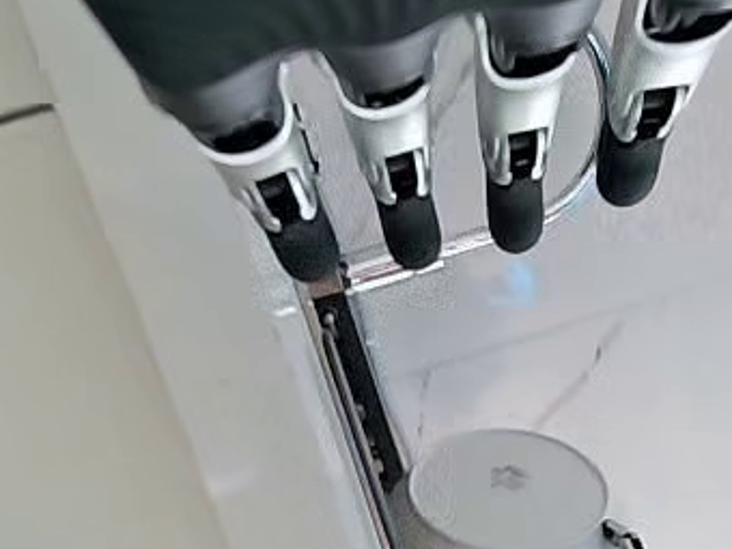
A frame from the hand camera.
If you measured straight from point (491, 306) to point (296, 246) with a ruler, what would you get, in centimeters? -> ~50.0 centimetres
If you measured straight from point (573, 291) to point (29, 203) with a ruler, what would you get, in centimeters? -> ~46.2 centimetres
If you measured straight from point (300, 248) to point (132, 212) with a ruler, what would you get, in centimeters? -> ~14.9 centimetres
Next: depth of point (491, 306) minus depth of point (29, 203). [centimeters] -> ~33.8 centimetres
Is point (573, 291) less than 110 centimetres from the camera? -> yes
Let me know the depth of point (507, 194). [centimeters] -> ~15.7 centimetres
